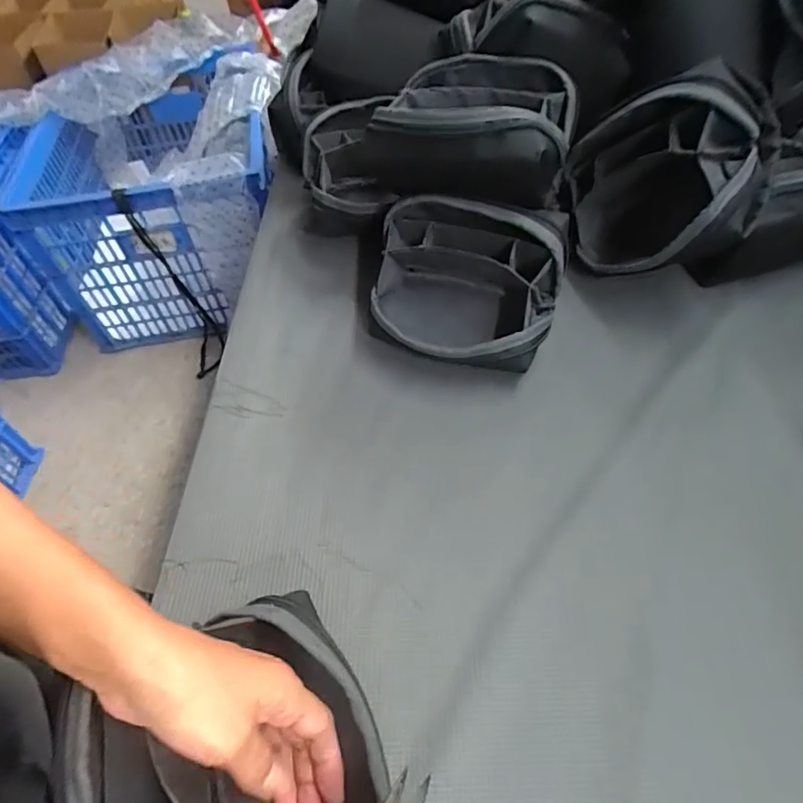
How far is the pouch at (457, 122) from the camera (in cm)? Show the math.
Opposite edges: (366, 131), (574, 131)
True size ≈ 18.7 cm
Size in pixels = 574 - 366 = 208 px
Focal length ≈ 530 px
Depth = focal length · true size / size in pixels = 530 · 18.7 / 208 = 47.6 cm
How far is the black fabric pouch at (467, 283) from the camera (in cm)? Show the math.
Opposite edges: (380, 264), (559, 294)
True size ≈ 16.4 cm
Size in pixels = √((559 - 380)² + (294 - 264)²) = 181 px
Depth = focal length · true size / size in pixels = 530 · 16.4 / 181 = 48.0 cm
